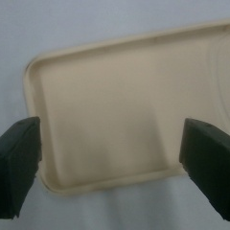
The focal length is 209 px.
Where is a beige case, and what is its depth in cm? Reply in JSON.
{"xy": [156, 101], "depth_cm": 12.6}
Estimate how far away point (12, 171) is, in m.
0.066
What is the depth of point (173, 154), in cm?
12.5
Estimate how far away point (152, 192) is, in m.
0.123
